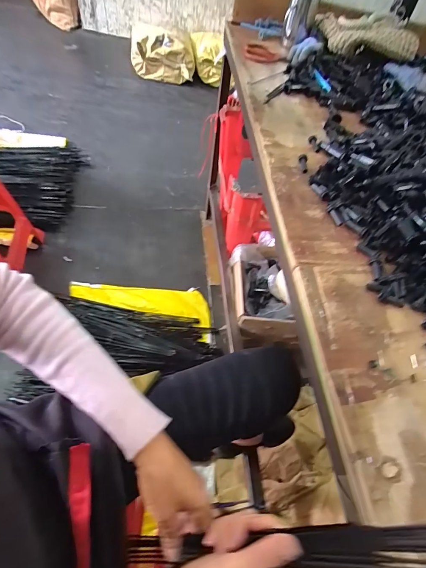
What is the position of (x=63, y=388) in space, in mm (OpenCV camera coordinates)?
(-163, 116, 362)

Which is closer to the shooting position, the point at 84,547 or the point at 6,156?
the point at 84,547

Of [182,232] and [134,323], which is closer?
[134,323]

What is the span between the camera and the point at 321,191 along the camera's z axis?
559mm

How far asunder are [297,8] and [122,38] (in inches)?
73.68

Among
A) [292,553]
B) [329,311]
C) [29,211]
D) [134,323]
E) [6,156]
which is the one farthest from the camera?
[6,156]

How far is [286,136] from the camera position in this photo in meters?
0.667

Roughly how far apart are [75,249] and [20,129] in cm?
74.8

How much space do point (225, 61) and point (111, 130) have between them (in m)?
0.890

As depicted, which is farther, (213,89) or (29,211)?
(213,89)

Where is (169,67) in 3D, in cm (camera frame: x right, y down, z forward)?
(-25.1, -129.5, 202.9)

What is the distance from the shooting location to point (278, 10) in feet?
3.158

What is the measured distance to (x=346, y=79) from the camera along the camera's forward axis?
31.17 inches

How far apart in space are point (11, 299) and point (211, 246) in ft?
3.604

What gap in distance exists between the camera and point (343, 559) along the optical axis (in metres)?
0.218

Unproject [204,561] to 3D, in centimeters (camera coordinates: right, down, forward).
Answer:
(-0.7, 24.2, 26.8)

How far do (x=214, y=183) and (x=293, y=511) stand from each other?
1181 mm

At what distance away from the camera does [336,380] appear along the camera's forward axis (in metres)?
0.372

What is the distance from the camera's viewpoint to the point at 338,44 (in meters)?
0.819

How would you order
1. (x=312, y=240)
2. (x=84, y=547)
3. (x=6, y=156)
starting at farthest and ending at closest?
1. (x=6, y=156)
2. (x=312, y=240)
3. (x=84, y=547)

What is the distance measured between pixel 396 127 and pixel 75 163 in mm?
1352

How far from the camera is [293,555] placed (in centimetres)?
24.1

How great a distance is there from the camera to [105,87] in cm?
194.7
